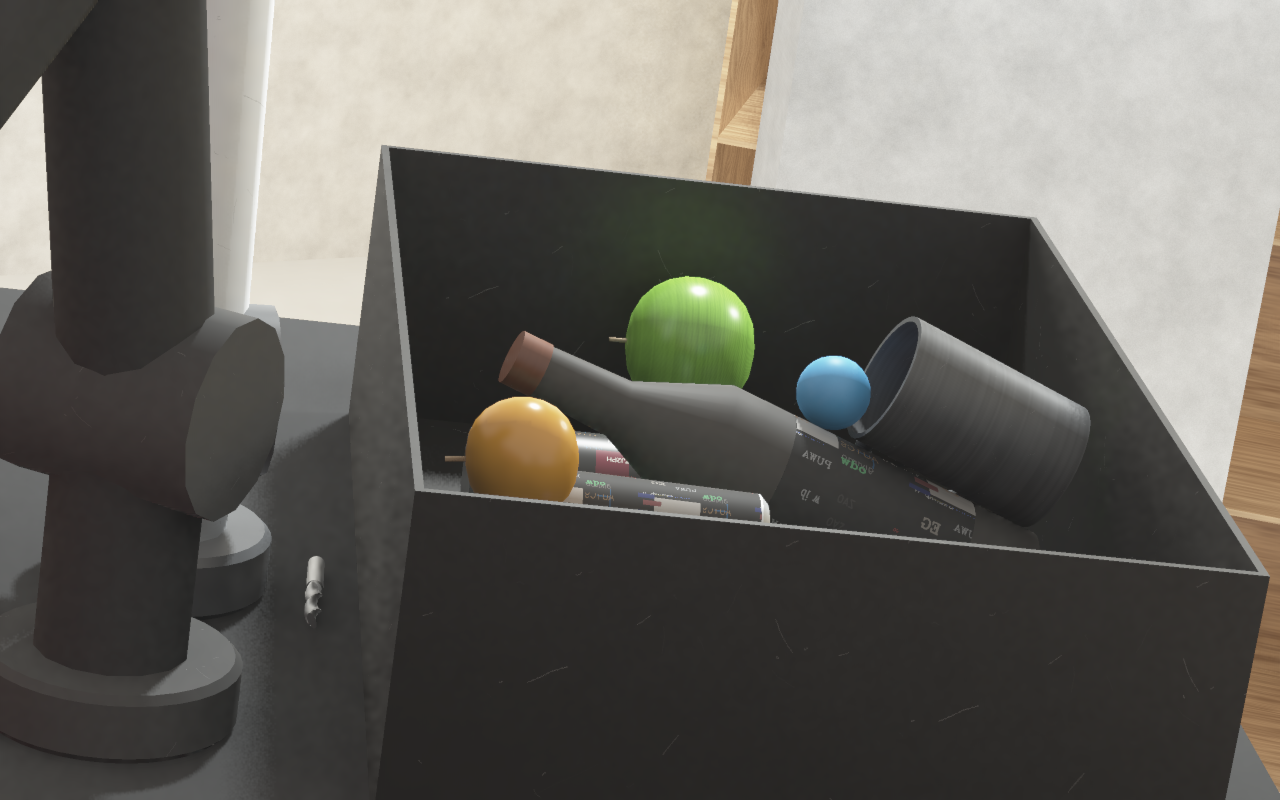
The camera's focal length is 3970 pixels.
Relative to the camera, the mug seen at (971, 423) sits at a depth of 6.9 feet.
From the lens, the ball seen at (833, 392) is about 6.9 feet away.
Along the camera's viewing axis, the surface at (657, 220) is 7.8 feet out.
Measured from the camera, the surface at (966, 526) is 6.9 feet away.
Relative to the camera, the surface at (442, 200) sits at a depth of 7.8 feet.
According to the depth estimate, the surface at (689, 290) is 7.6 feet from the camera.
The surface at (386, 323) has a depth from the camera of 7.0 feet.
